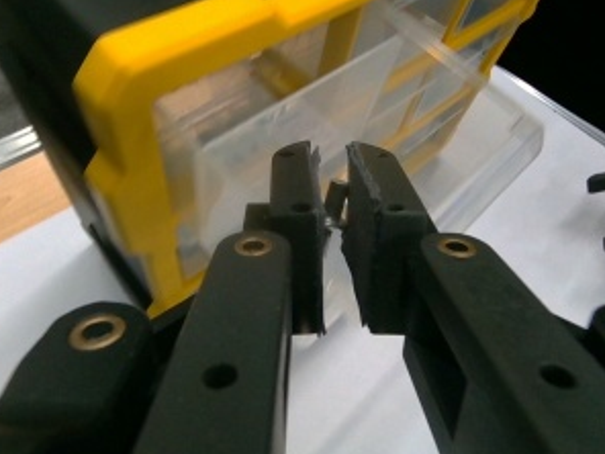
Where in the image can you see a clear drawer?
[383,131]

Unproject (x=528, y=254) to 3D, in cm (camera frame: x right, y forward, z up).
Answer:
(26.1, 50.9, -3.2)

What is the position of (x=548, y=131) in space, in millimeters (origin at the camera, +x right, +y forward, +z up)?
(351, 627, 136)

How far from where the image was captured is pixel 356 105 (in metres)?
0.207

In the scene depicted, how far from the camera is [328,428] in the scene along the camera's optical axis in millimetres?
381

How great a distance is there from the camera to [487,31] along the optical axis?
1.216 ft

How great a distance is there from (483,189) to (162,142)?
0.123 m

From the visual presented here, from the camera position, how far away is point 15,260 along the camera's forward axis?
41.6 cm

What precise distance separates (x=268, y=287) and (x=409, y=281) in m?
0.033

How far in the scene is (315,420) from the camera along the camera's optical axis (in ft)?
1.258

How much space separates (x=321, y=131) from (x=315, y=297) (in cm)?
12.0

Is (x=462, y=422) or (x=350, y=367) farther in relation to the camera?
(x=350, y=367)

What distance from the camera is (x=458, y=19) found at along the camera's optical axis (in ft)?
0.993

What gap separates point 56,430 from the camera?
0.156 ft

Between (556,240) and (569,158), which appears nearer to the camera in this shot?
(556,240)

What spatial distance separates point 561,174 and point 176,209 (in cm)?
55.9

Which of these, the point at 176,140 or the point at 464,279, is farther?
the point at 176,140

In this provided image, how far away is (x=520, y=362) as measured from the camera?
55 millimetres
